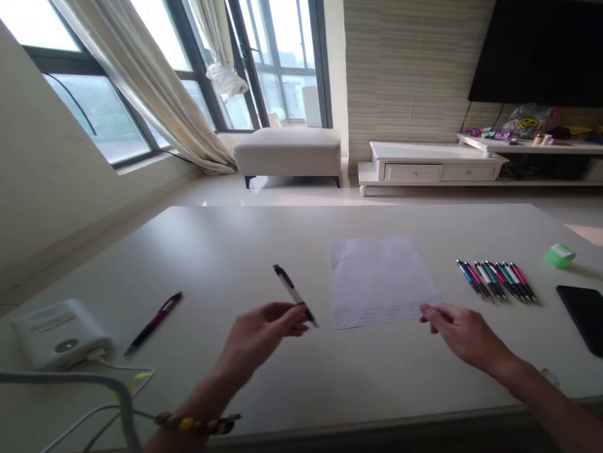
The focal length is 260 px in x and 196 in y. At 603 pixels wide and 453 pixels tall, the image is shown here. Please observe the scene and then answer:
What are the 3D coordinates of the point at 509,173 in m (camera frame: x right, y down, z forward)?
(1.515, -0.541, 1.542)

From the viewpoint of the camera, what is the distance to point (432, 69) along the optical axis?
145.6 centimetres

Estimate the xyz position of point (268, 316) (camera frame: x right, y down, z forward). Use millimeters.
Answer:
(-39, 158, 374)

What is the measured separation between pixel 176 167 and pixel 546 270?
2304 millimetres

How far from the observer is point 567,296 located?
0.359m

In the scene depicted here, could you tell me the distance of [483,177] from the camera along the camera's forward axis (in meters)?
1.475

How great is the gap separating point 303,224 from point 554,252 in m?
1.721

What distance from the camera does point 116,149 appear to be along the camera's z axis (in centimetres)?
180.4

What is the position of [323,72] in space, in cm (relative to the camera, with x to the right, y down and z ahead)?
(18.8, -173.9, 222.4)

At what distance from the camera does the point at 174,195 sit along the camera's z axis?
2.245 m

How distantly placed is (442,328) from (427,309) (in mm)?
38

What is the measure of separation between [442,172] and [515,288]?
1369 millimetres

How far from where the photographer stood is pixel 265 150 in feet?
5.546

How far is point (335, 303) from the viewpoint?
0.482 metres

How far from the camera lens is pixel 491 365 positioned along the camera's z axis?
0.743 feet

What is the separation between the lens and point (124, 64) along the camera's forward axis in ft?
5.251
